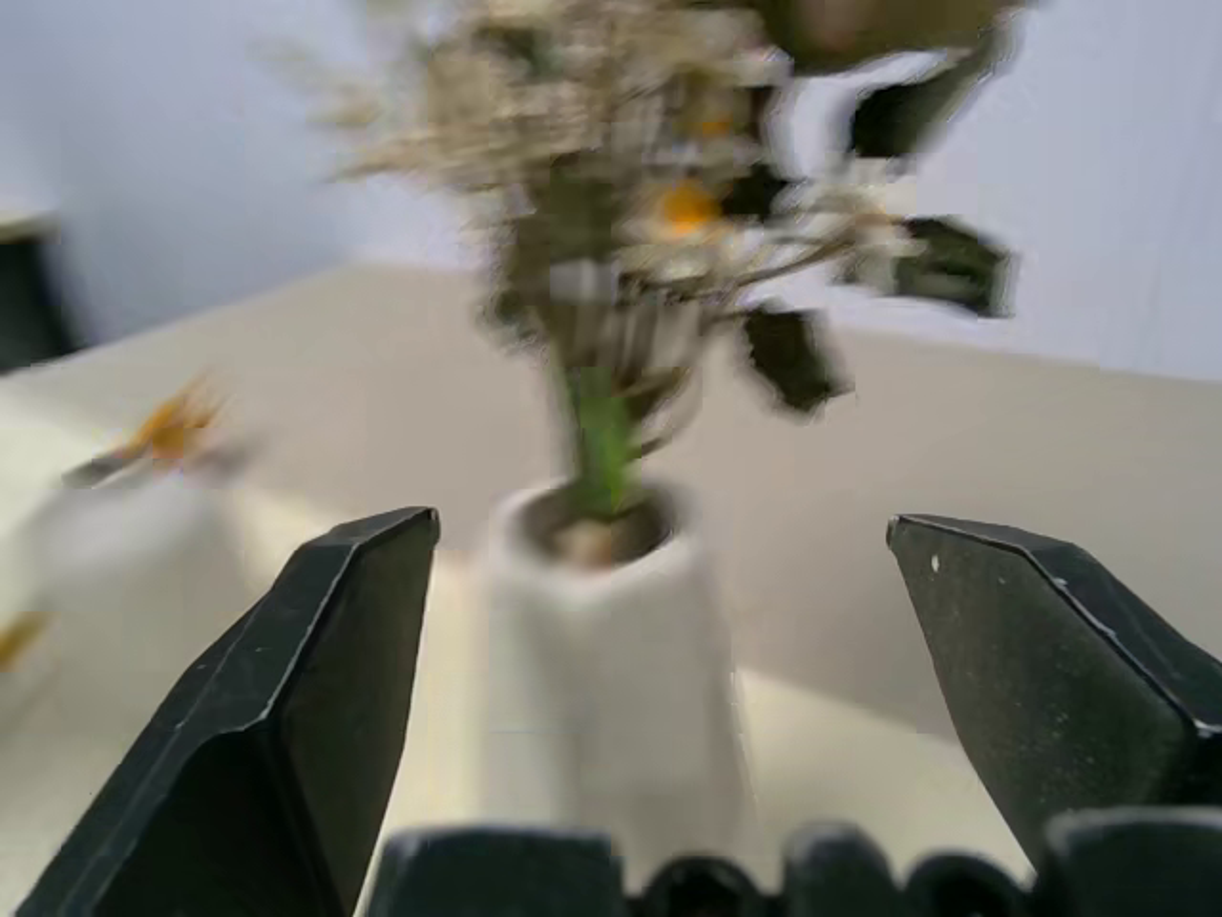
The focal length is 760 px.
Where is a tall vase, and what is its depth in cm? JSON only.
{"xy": [613, 736], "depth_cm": 14.4}
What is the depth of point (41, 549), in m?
0.263
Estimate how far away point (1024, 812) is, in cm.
7.6
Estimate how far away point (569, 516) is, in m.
0.154
